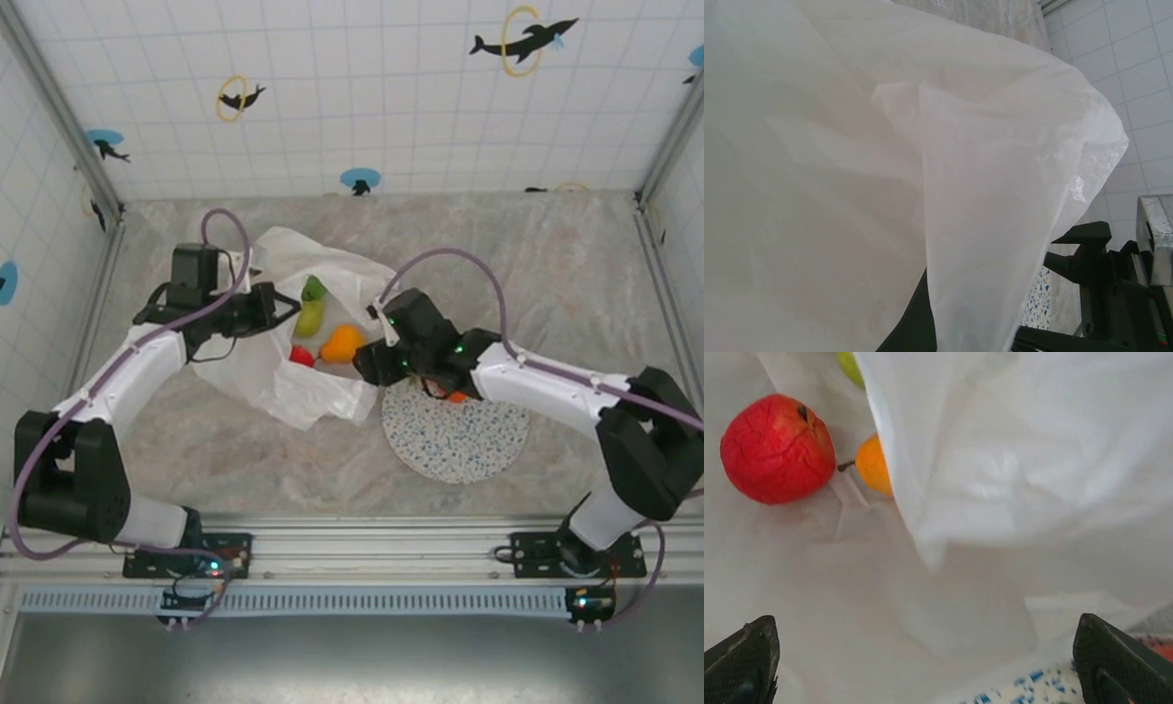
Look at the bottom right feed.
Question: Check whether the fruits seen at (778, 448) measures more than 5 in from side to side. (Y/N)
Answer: N

